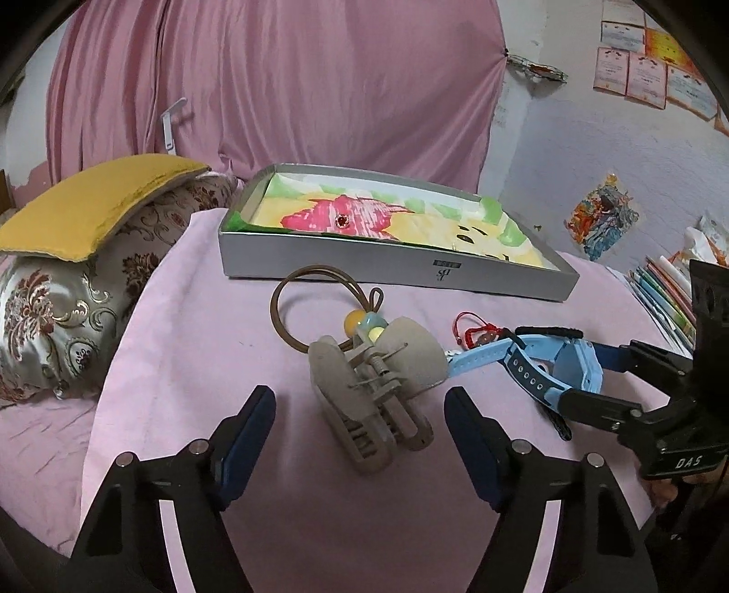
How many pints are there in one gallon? Eight pints
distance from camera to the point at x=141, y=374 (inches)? 4.6 inches from the camera.
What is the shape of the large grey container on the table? It is a shallow rectangular box.
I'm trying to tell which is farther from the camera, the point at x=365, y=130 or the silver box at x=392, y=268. My answer is the point at x=365, y=130.
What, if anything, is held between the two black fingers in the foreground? The two black fingers in the foreground are open and hold nothing between them.
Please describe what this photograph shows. A robotic gripper with black fingers is positioned over a table with a pink covering, on which lie a hair clip, a hair tie, a light blue strap and a shallow grey box, with cushions and a pink curtain nearby.
